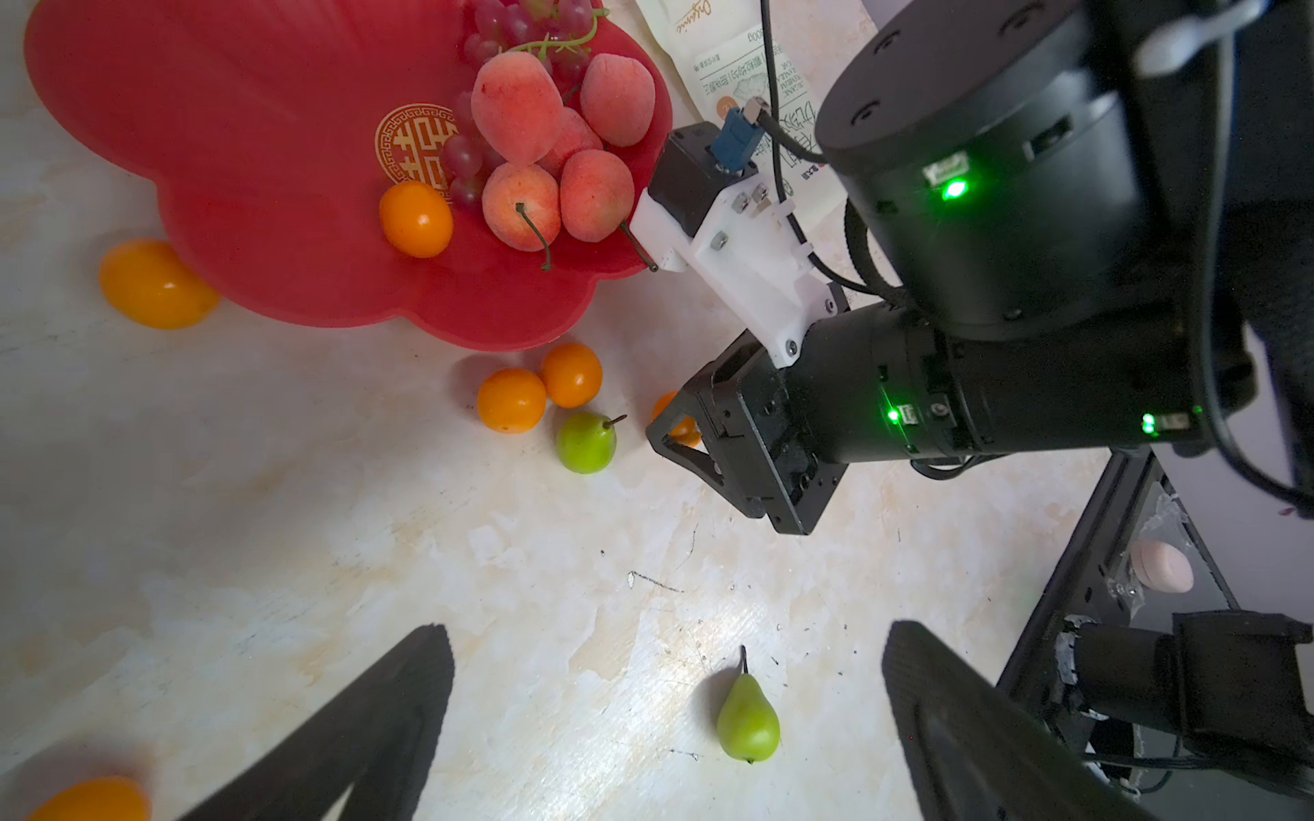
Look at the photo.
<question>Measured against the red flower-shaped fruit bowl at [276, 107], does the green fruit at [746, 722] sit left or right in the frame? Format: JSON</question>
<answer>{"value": "right"}</answer>
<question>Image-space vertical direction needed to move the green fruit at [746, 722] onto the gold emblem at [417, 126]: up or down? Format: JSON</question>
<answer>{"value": "up"}</answer>
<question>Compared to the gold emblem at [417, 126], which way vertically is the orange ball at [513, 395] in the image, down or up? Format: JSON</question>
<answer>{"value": "down"}</answer>
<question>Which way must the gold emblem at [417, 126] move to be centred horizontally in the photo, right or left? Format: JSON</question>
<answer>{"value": "right"}</answer>
